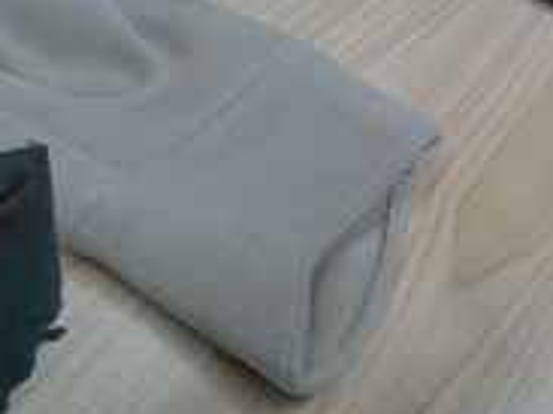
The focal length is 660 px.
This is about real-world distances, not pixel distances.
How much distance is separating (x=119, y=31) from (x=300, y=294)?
9.1 cm

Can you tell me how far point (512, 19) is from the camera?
0.731 ft

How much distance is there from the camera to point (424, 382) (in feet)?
0.43

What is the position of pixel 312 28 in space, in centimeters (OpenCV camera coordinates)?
(1.2, -5.7, 20.7)

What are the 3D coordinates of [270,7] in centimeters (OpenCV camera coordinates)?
(-0.2, -6.6, 21.3)

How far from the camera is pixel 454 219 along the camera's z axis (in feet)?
0.53

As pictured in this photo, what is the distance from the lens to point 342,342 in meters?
0.14

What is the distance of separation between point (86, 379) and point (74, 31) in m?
0.10

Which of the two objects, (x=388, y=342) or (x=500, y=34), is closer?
(x=388, y=342)

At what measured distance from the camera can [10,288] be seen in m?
0.08

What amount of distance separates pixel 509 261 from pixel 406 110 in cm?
4.6

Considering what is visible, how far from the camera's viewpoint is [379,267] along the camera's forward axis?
14.9cm

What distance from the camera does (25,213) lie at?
0.271ft

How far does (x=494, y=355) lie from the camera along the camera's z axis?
137 millimetres

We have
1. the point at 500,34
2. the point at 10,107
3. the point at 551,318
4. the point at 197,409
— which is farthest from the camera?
the point at 500,34

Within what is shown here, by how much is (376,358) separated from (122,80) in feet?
0.31

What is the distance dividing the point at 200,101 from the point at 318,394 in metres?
0.08

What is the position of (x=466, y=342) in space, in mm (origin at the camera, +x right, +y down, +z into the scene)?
(40, 28, 139)

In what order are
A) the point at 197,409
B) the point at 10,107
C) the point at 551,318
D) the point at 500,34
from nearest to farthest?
the point at 197,409 < the point at 551,318 < the point at 10,107 < the point at 500,34

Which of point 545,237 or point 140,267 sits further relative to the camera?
point 545,237

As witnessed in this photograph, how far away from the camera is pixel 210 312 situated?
131mm

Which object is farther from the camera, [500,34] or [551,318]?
[500,34]

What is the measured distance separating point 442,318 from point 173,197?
0.06 metres
